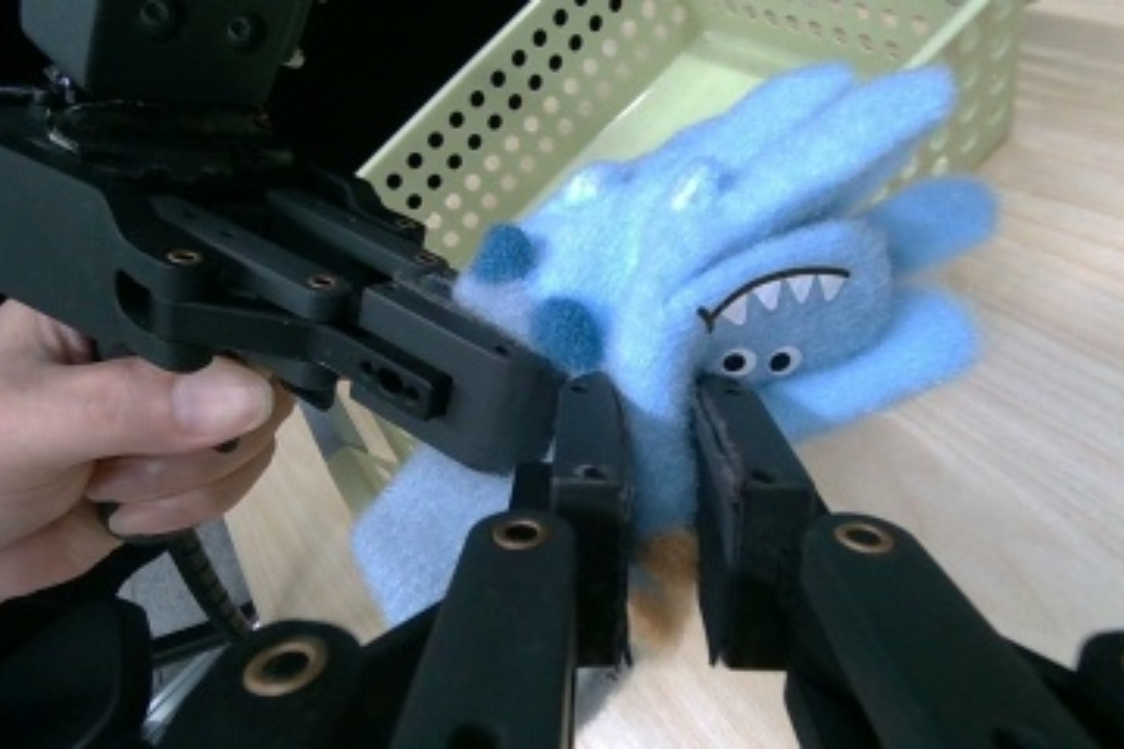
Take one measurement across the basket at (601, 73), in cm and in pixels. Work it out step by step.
Actual size ≈ 27.4 cm
Opposite edges: (373, 157), (1018, 37)
Size in pixels = √((1018 - 373)² + (157 - 37)²) = 656 px
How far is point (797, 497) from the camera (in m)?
0.074
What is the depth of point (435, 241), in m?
0.376
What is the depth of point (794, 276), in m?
0.097
